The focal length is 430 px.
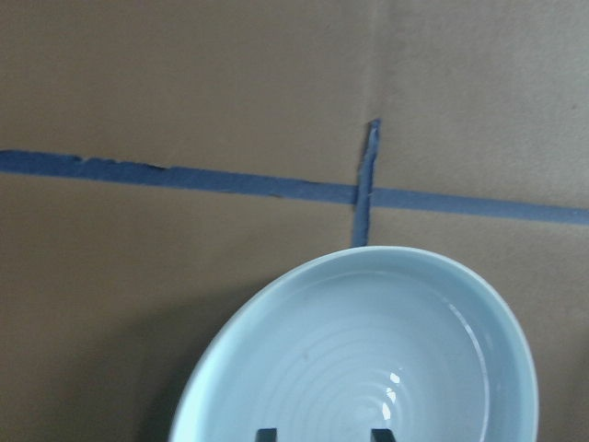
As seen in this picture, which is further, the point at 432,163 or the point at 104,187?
the point at 432,163

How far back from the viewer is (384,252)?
19.5cm

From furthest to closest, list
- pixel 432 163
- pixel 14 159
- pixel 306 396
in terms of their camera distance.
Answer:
pixel 432 163, pixel 306 396, pixel 14 159

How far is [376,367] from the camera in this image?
210 millimetres

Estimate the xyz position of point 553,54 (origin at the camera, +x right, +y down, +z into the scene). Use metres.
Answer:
(0.152, -0.102, 0.253)

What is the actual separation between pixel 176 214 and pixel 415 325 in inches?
4.96

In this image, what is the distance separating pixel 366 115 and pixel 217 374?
0.142 metres

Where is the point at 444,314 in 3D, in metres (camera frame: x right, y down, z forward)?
(0.075, 0.043, 0.216)

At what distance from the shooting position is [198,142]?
0.194 meters

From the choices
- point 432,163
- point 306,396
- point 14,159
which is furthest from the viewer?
point 432,163

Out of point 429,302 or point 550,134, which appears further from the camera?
point 550,134

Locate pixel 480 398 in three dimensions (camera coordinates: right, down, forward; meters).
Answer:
(0.097, 0.088, 0.225)

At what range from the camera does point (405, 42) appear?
0.733 feet

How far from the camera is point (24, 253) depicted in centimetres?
17.5

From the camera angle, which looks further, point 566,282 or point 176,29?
point 566,282

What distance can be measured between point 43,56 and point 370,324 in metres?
0.183

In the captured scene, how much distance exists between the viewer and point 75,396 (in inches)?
7.17

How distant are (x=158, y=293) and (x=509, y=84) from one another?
218 millimetres

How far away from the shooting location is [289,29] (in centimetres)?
20.5

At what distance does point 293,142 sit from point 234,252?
0.059 meters

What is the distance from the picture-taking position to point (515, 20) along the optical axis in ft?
0.801

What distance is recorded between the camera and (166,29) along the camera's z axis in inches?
7.44

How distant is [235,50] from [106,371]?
6.02 inches
